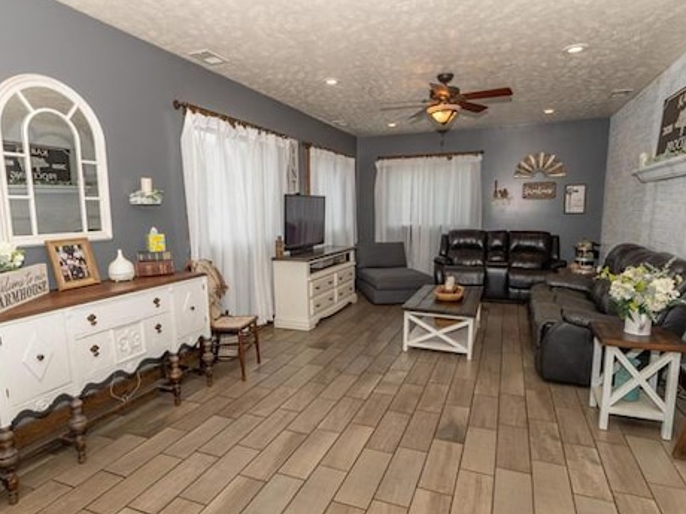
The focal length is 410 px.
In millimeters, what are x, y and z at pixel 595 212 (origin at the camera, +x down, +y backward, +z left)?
(-686, -6482, -3961)

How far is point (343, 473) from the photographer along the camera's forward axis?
218cm

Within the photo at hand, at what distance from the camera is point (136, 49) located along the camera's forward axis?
10.7 ft

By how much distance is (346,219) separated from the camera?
7.20 meters

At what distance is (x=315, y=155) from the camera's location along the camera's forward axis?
6073mm

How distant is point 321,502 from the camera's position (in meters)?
1.95

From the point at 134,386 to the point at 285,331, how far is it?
1.88 m

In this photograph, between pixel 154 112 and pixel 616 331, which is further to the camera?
pixel 154 112

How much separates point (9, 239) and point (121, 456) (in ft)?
4.76

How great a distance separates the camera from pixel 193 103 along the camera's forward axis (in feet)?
12.6

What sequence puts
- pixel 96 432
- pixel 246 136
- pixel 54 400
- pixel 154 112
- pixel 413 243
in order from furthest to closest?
pixel 413 243, pixel 246 136, pixel 154 112, pixel 96 432, pixel 54 400

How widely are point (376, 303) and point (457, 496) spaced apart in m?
4.12

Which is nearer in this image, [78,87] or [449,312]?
[78,87]

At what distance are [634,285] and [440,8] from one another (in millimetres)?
2151

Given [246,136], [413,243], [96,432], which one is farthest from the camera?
[413,243]

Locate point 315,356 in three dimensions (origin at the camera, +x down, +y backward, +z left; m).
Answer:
(0.97, -3.95, 0.26)

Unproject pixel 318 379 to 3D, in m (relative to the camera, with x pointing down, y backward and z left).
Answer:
(1.03, -3.42, 0.21)

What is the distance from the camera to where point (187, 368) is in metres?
3.54

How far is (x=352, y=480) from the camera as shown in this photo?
211 centimetres

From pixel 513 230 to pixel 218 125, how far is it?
5016 millimetres

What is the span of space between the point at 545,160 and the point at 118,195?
6.11 meters

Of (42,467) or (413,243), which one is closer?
(42,467)

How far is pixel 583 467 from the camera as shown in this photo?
7.25ft
